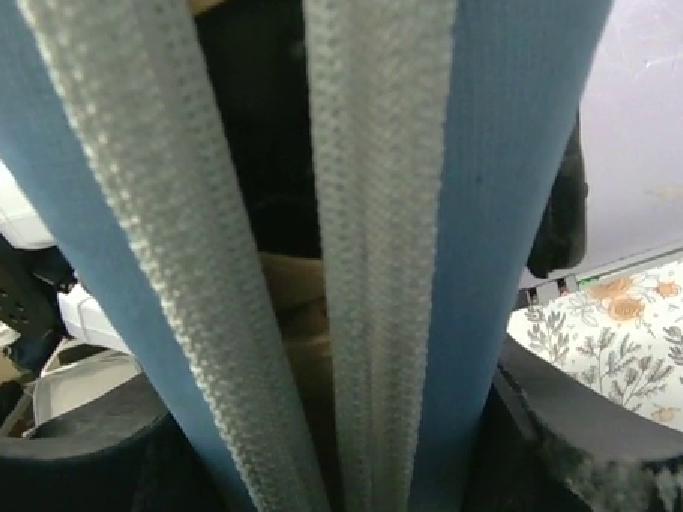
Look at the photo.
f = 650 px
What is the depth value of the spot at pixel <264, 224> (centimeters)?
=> 6.6 cm
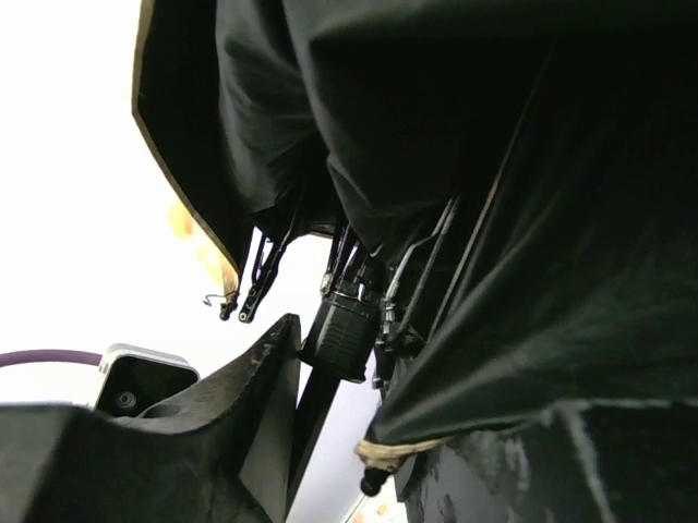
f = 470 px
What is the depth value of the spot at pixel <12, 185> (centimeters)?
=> 52.8 cm
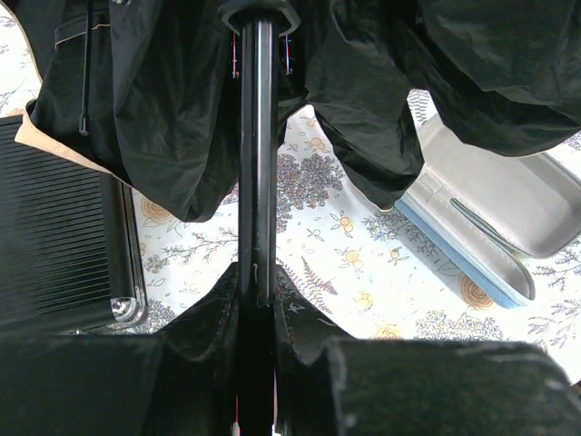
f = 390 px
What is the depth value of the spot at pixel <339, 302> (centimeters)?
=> 37.0 cm
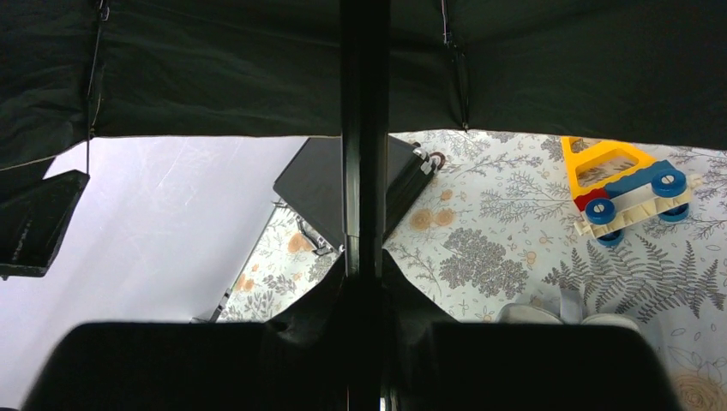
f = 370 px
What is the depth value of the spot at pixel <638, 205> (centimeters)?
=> 37.4 cm
